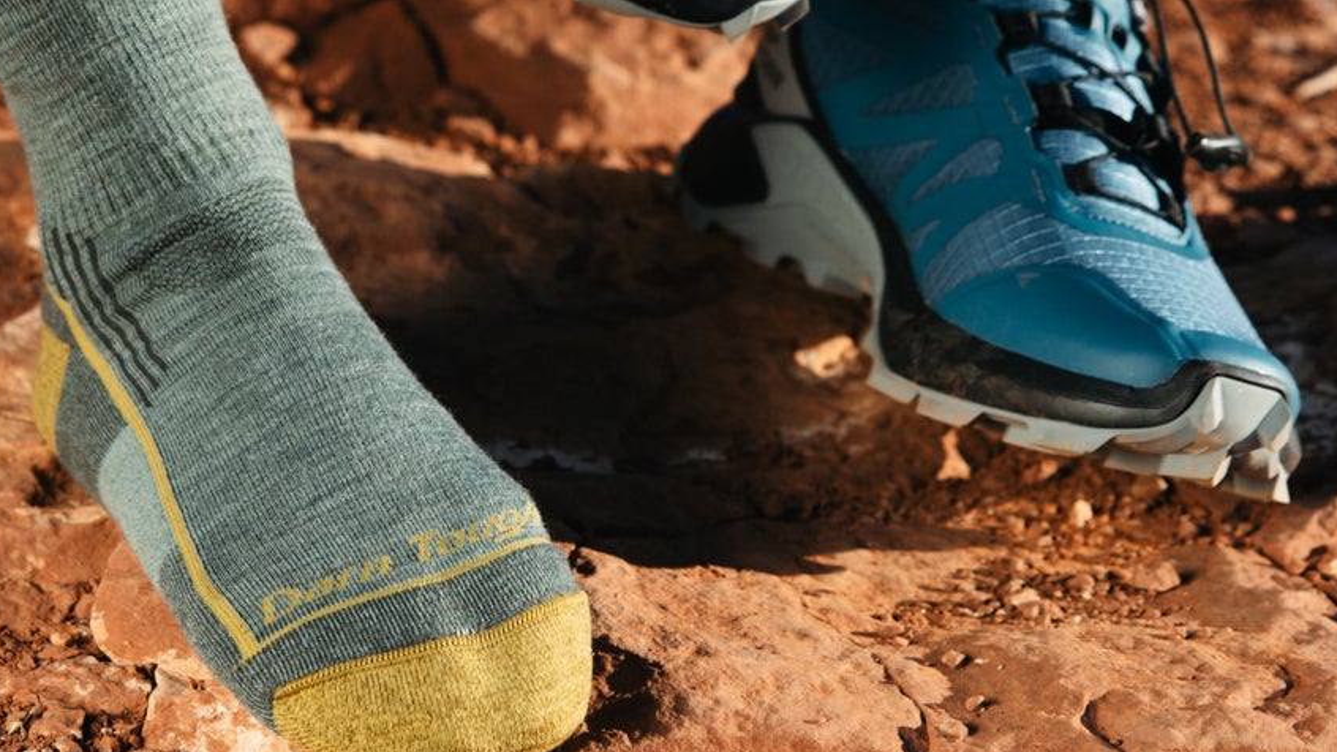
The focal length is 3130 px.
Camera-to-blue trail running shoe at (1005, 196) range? roughly 87.1cm
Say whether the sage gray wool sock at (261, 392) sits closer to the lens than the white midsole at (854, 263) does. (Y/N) Y
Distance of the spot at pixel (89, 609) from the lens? roughly 77.9cm
